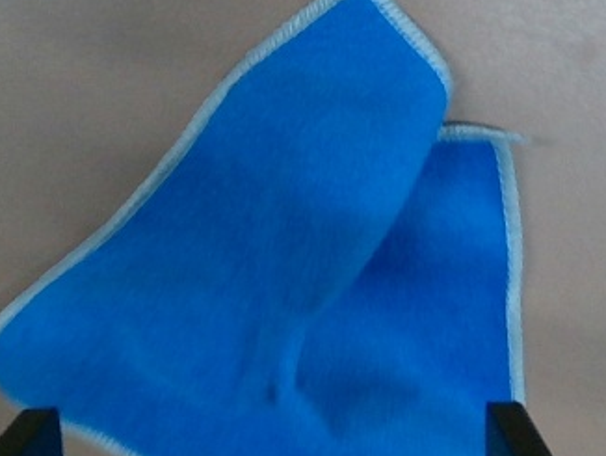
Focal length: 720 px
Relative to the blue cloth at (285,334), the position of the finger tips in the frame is lower.
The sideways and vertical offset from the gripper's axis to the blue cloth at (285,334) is 3 mm left and 21 mm down.
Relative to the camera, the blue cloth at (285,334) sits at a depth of 272 mm.
